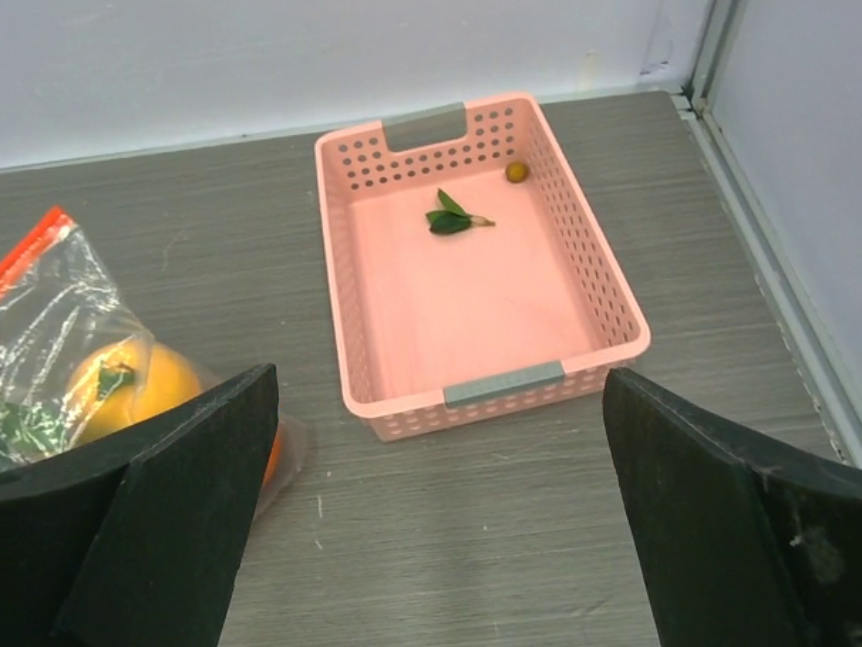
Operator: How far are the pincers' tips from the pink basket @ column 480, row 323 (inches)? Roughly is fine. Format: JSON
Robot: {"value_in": 13}
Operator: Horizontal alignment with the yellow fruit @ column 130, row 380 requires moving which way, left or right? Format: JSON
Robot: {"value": "left"}
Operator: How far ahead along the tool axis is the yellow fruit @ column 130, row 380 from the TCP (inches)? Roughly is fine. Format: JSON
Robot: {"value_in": 4}
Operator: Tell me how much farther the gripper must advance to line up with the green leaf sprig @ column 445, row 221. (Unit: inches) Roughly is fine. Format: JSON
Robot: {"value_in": 13}
